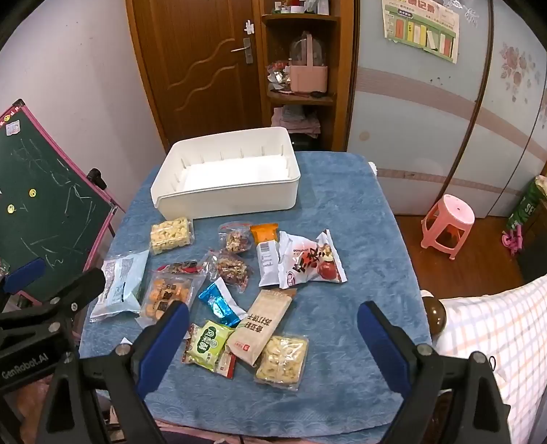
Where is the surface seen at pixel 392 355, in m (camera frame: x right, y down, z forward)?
(0.049, 0.053, 0.068)

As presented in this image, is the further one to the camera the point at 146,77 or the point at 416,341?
the point at 146,77

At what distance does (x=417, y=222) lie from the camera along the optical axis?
130.3 cm

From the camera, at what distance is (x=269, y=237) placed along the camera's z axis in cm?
40.1

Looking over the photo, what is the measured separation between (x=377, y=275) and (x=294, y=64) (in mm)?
1010

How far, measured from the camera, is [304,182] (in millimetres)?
535

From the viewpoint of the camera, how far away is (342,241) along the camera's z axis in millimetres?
412

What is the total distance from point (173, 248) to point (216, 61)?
1.374 metres

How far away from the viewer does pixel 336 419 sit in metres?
0.206

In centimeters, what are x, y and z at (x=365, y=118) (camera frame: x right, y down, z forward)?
(41.5, -47.9, 87.9)

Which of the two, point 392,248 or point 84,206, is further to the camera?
point 84,206

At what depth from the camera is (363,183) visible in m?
0.526

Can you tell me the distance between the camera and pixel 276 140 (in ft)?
1.931

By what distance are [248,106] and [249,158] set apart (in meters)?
1.063

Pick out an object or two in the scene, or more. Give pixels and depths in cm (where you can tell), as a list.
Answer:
- green packet [209, 344]: 27.1 cm
- empty white bin [232, 200]: 43.5 cm
- checked bed cover [497, 335]
- green chalkboard easel [36, 193]
- pale blue bag [122, 280]: 34.2 cm
- red-and-white bag [310, 263]: 33.5 cm

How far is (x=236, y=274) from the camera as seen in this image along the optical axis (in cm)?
35.6

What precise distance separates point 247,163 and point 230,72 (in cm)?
109.5

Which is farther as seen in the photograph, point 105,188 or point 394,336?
point 105,188
